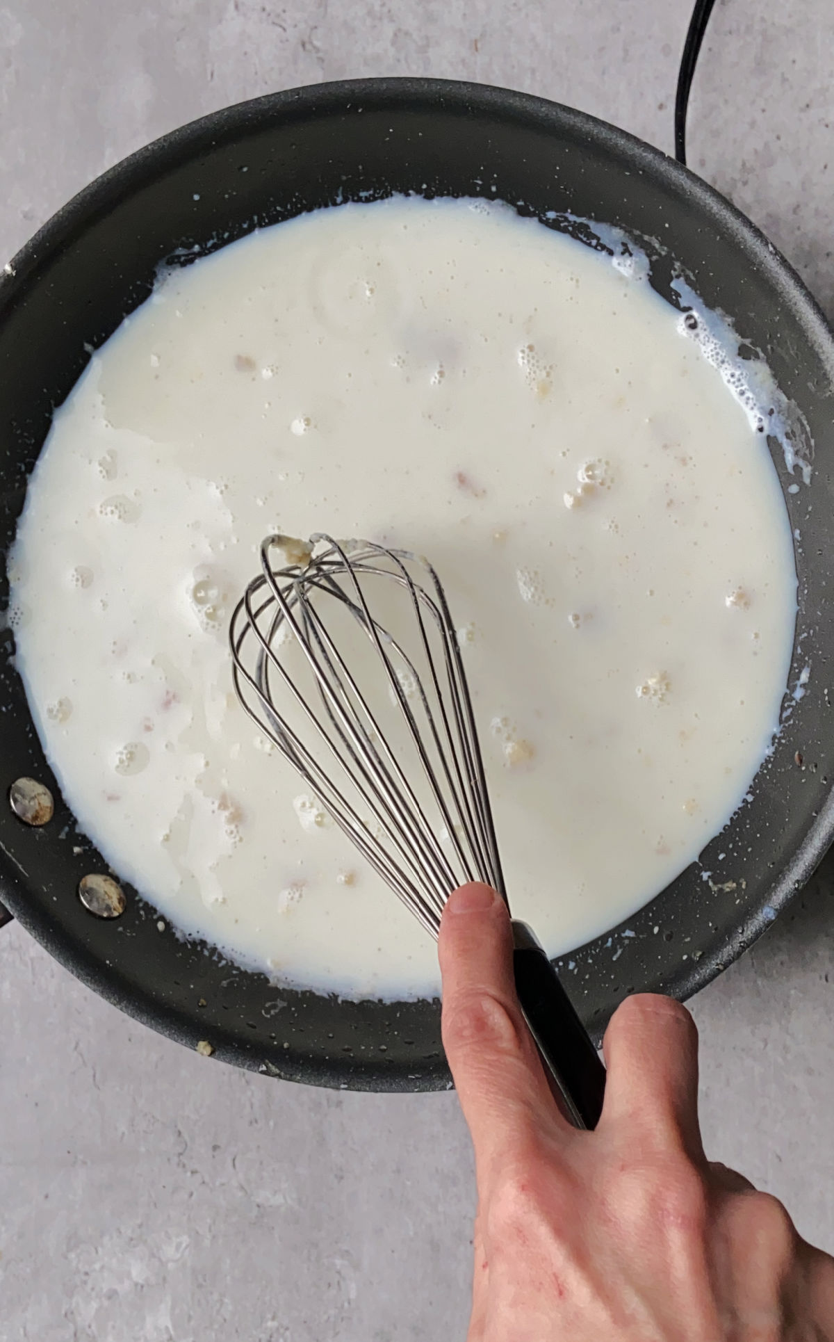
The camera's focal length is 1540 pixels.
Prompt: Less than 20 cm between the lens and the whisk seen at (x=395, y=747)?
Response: no

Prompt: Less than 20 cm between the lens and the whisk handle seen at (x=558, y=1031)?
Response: no

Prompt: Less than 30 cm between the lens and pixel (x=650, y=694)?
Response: no

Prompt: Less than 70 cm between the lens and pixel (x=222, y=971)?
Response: yes

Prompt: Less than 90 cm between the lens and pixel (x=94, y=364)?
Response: yes

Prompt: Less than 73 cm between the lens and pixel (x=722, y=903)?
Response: yes

